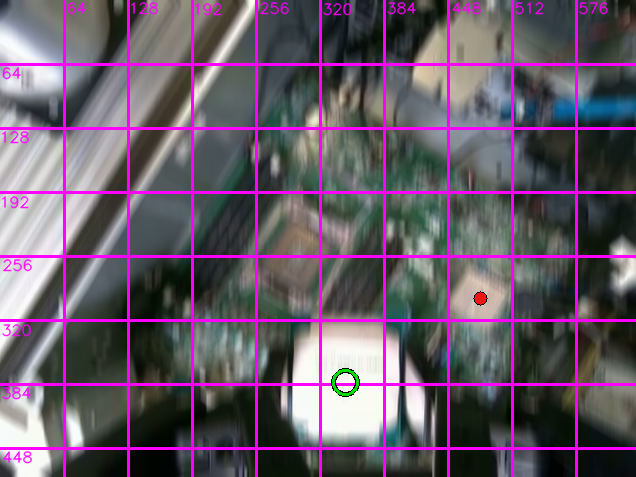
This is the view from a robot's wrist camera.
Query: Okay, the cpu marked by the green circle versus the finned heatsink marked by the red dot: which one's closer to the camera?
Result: the cpu
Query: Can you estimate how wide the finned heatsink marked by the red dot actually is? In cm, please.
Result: 4.7 cm
